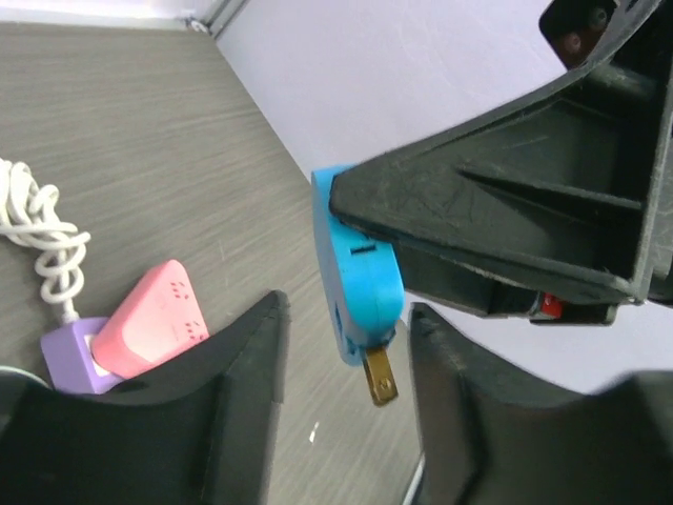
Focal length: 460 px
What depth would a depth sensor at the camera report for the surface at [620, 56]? Around 131 mm.
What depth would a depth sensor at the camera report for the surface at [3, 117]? Around 436 mm.
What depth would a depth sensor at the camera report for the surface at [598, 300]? Around 112 mm.
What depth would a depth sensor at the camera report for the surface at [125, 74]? Around 566 mm.
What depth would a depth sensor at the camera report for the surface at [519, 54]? Around 592 mm.
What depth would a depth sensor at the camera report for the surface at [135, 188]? Around 504 mm.
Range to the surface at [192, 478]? Around 64 mm.
